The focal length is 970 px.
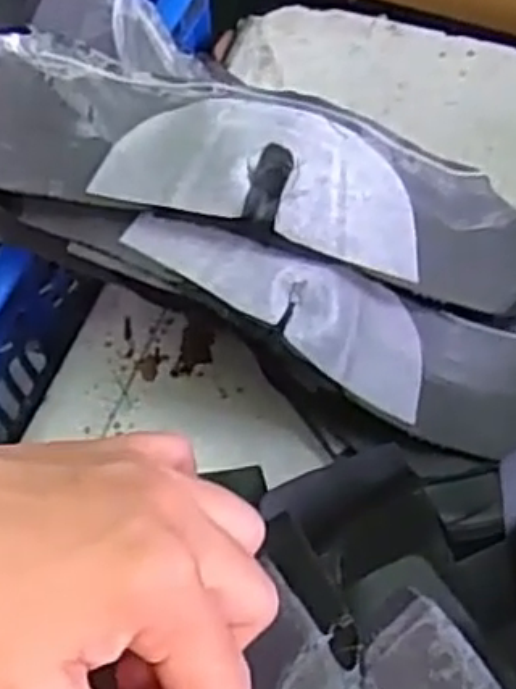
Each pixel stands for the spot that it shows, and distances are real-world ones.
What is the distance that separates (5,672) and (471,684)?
0.131 meters

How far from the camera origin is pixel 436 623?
0.274m

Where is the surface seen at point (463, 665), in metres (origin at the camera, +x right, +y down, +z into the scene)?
(0.058, 0.091, 0.273)

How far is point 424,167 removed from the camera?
45.4 cm

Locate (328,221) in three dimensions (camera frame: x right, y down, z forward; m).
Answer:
(0.030, -0.052, 0.414)

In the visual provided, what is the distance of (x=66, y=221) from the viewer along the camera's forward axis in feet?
1.462

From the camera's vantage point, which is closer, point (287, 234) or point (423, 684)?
point (423, 684)

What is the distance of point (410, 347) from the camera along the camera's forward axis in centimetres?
45.3

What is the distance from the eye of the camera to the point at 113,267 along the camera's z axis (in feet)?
1.538

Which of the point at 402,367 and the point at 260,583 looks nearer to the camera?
the point at 260,583

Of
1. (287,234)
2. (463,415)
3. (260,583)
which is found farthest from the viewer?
(463,415)

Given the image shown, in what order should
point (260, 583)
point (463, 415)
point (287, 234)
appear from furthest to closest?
1. point (463, 415)
2. point (287, 234)
3. point (260, 583)

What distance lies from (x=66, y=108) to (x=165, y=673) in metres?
0.294

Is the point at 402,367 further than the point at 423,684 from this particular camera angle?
Yes

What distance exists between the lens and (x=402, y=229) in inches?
17.12

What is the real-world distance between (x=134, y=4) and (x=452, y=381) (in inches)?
10.68

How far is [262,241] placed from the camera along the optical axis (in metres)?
0.417

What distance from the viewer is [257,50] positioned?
0.614 meters

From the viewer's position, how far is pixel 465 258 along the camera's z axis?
45.9 centimetres

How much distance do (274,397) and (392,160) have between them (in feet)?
0.428

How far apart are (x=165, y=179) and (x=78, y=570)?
0.796 ft

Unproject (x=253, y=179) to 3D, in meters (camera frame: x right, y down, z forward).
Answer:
(-0.001, -0.069, 0.410)

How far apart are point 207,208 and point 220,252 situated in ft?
0.067
